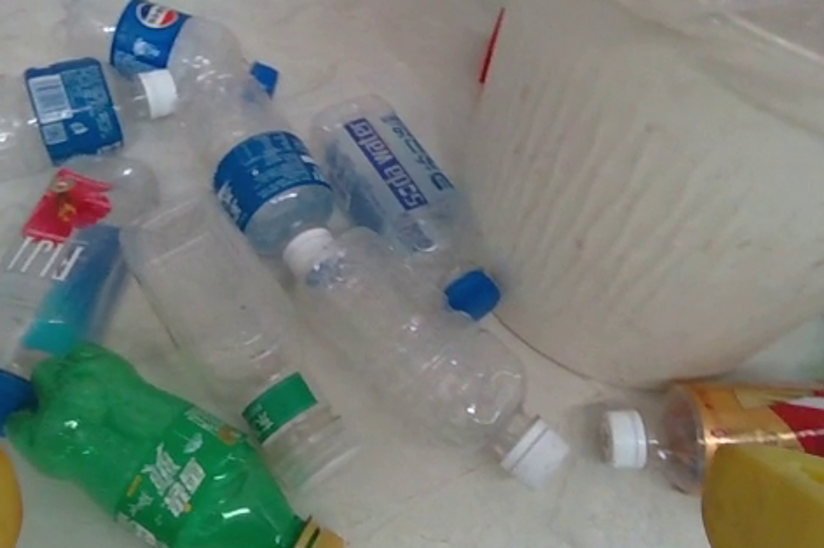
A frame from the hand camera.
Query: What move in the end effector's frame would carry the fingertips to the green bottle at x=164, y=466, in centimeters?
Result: 8.1cm to the left; 14.8cm down; 14.9cm forward
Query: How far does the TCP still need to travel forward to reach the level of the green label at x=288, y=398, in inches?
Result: 7.7in
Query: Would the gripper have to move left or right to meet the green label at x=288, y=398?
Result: Left
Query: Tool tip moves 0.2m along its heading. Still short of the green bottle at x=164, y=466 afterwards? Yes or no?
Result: No
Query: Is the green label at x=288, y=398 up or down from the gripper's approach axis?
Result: Down
